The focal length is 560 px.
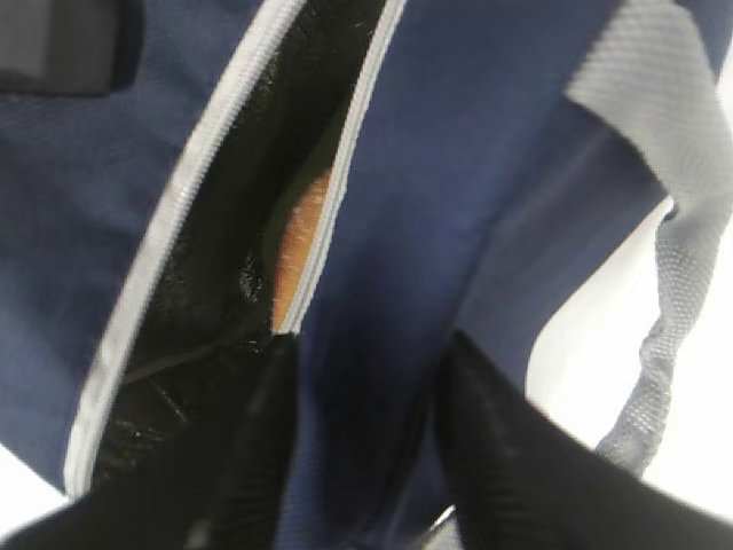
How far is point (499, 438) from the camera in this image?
7.9 cm

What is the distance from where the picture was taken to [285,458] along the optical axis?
106 mm

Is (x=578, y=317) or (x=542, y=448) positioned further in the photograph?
(x=578, y=317)

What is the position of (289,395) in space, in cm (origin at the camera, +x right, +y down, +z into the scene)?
(-1.5, 2.6, 10.5)

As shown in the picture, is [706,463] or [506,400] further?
[706,463]

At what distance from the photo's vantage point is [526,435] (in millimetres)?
79

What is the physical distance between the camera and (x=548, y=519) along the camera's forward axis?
60mm

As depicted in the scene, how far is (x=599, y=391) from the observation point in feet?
0.947

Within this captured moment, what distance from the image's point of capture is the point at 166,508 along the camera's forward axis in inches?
2.47

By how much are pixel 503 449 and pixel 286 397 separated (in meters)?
0.043

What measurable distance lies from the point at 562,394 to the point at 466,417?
224mm

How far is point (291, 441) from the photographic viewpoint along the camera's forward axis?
10.6 cm

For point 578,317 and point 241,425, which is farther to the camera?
point 578,317

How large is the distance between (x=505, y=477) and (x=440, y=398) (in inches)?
1.56

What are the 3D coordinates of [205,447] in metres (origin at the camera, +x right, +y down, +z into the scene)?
(-0.022, 0.026, 0.077)

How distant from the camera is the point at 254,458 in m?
0.081

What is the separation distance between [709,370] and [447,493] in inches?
8.37
